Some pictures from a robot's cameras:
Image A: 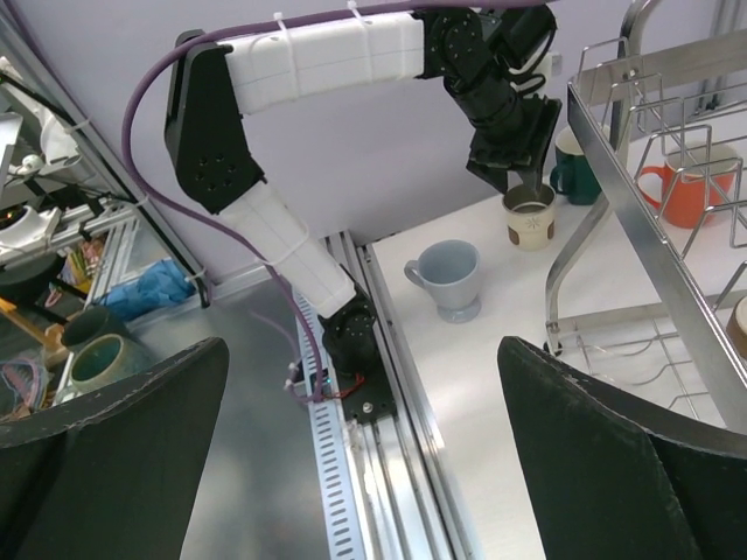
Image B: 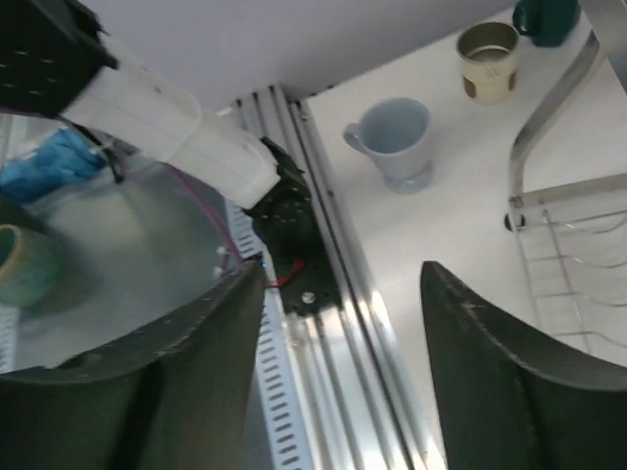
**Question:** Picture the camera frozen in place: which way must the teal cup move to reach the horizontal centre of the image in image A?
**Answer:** Left.

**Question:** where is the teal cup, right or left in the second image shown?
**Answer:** Left.

